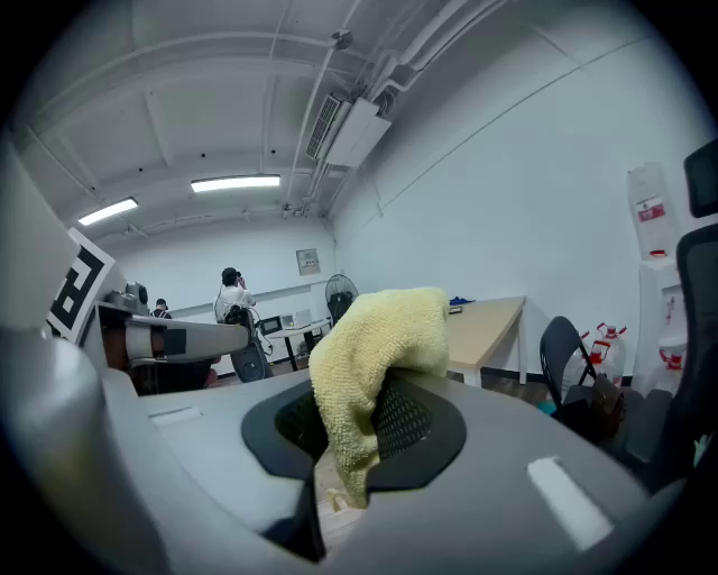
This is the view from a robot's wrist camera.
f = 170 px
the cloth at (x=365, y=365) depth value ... 0.3 feet
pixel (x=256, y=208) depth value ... 9.5 feet
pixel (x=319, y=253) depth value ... 12.2 feet
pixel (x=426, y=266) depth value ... 5.9 feet
